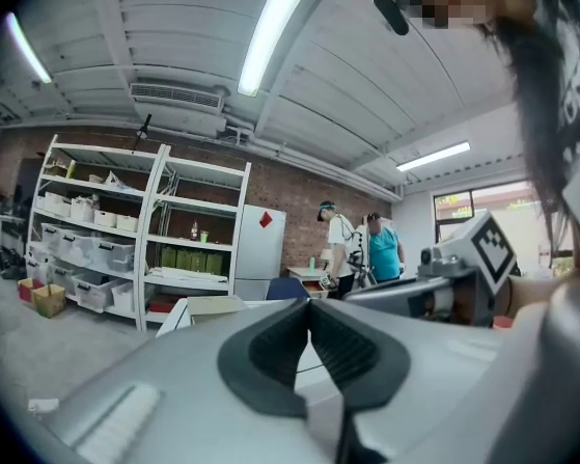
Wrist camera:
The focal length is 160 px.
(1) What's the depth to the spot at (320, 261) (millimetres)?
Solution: 2892 mm
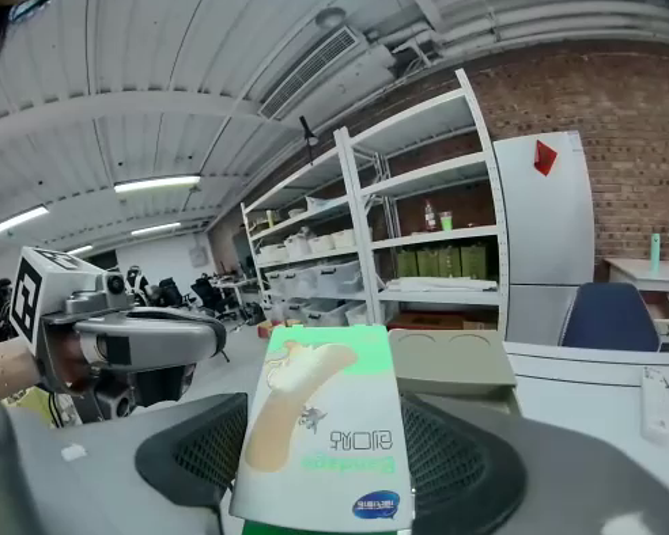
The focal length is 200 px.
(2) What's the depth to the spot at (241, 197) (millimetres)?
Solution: 4106 mm
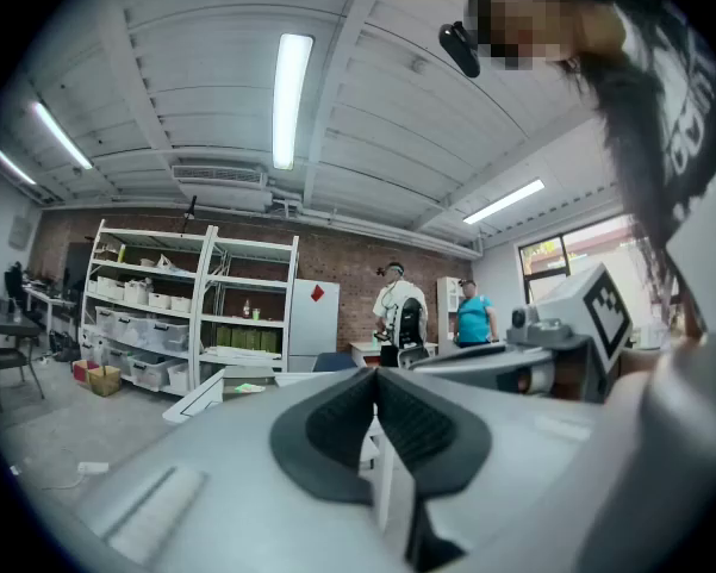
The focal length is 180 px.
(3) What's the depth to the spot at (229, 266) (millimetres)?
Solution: 2237 mm
